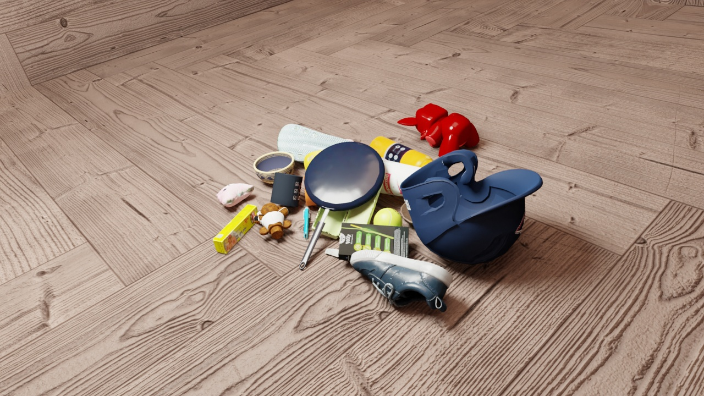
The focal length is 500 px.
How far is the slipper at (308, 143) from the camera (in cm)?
145.3
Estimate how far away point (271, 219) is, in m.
1.184
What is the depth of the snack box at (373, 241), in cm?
109.3
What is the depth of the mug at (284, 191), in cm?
129.8
